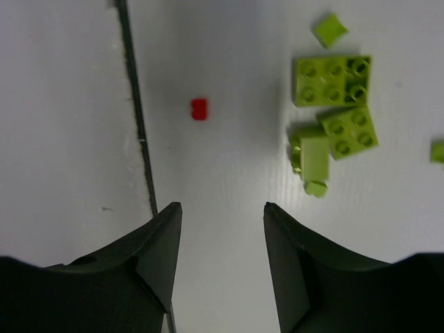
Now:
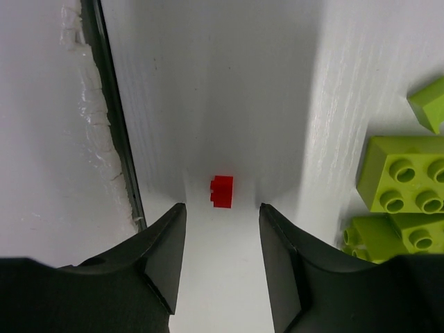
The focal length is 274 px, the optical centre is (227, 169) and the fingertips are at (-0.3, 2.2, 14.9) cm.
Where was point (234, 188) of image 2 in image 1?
[207, 106]
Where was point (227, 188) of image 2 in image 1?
[202, 105]
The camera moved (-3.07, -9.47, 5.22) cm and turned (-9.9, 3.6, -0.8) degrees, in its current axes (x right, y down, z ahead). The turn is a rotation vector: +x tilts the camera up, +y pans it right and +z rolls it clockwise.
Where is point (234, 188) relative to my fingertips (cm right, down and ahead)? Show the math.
Same point in image 1: (207, 106)
Lens distortion: small
Without the rotation = (207, 106) rotated by (9.9, -3.6, 0.8) degrees = (189, 52)
Shift in y = 52 − 188 = -136 px
Pixels from centre = 52 − 169 = -117 px
Depth = (focal length × move down − pixels from centre × move ahead) / shift = (274 × (-9.47) − (-117) × 5.22) / (-136) = (-2594.78 − (-610.74)) / (-136) = -1984.04 / (-136) = 14.6 cm
Right of the camera = (x − centre x) × depth / focal length = (234 − 227) × 14.6 / 274 = 0.4 cm
Down from the camera = (y − centre y) × depth / focal length = (188 − 169) × 14.6 / 274 = 1.0 cm
From the fingertips = (right, down, depth) − fingertips = (0.4, 1.0, 14.6) − (-0.3, 2.2, 14.9) = (0.7, -1.2, -0.3) cm
Is that point where the fingertips would close? maybe
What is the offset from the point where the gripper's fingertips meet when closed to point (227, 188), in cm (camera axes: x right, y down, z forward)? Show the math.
Same point in image 1: (202, 105)
Lens distortion: small
Without the rotation = (202, 105) rotated by (9.9, -3.6, 0.8) degrees = (184, 51)
Shift in y = 51 − 188 = -137 px
Pixels from centre = 51 − 169 = -118 px
Depth = (focal length × move down − pixels from centre × move ahead) / shift = (274 × (-9.47) − (-118) × 5.22) / (-137) = (-2594.78 − (-615.96)) / (-137) = -1978.82 / (-137) = 14.4 cm
Right of the camera = (x − centre x) × depth / focal length = (227 − 227) × 14.4 / 274 = 0.0 cm
Down from the camera = (y − centre y) × depth / focal length = (188 − 169) × 14.4 / 274 = 1.0 cm
From the fingertips = (right, down, depth) − fingertips = (0.0, 1.0, 14.4) − (-0.3, 2.2, 14.9) = (0.3, -1.2, -0.5) cm
Is that point where the fingertips would close? maybe
